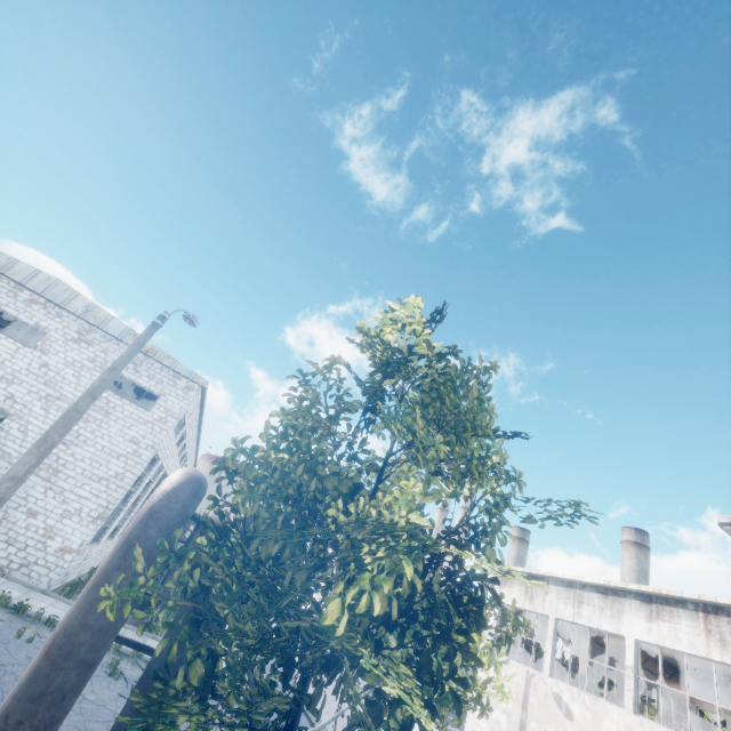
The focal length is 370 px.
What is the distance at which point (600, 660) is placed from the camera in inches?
1494

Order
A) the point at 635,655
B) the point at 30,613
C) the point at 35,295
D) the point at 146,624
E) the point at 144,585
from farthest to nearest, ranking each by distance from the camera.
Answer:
the point at 35,295 > the point at 635,655 > the point at 30,613 > the point at 144,585 > the point at 146,624

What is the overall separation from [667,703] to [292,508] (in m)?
45.9

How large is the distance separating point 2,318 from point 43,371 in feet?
25.4

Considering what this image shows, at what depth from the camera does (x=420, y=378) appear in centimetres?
500

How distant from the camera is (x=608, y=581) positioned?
1767 cm

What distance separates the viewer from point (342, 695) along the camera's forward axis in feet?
15.3

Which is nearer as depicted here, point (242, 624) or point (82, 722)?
point (242, 624)

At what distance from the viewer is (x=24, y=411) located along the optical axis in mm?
17609

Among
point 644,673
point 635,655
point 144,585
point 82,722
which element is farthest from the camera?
point 644,673

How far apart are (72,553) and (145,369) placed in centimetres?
920

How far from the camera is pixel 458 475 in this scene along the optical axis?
4.12 metres

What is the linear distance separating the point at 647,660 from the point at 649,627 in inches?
675

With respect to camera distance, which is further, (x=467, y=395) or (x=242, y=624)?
(x=467, y=395)

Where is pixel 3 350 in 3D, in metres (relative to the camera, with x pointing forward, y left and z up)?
(18.14, 17.94, 0.77)

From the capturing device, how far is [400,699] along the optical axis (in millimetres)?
3301

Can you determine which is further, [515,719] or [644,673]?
[644,673]

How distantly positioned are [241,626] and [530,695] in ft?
78.3

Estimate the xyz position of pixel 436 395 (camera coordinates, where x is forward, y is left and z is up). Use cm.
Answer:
(473, -92, -39)

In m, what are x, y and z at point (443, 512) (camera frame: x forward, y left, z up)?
(69.88, -14.96, -28.06)

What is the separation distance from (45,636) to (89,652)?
41.2 ft

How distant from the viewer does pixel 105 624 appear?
12.6 ft

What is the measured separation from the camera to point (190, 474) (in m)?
5.06
